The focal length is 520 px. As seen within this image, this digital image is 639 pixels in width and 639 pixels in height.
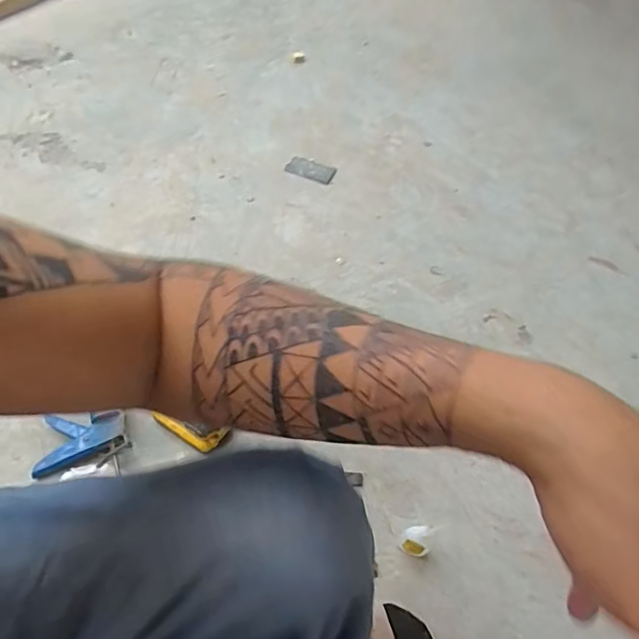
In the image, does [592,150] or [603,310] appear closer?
[603,310]

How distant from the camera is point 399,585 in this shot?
749 mm

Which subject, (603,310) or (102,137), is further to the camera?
(102,137)

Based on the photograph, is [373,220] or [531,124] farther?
[531,124]

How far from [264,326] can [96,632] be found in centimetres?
21.8

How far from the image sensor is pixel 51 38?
5.234 feet

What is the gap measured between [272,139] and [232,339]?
1214 mm

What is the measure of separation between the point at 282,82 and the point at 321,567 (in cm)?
159.6

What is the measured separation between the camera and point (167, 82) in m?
1.539

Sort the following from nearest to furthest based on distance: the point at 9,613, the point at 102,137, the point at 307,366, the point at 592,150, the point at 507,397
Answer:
1. the point at 507,397
2. the point at 307,366
3. the point at 9,613
4. the point at 102,137
5. the point at 592,150

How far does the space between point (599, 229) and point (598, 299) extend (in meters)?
0.235

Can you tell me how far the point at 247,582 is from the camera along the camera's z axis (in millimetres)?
290

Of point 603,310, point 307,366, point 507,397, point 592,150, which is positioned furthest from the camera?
point 592,150

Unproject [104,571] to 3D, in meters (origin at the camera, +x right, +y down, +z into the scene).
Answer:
(-0.131, 0.153, 0.301)

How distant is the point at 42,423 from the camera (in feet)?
2.688

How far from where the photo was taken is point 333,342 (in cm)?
25.2

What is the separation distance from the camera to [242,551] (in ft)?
0.961

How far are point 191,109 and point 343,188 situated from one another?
19.72 inches

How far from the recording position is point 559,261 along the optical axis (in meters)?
1.222

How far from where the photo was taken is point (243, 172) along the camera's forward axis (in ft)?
4.402

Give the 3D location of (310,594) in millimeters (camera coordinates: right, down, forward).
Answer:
(-6, 161, 295)

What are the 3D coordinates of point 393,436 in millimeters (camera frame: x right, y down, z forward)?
(36, 58, 255)

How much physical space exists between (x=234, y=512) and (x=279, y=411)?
0.255 ft
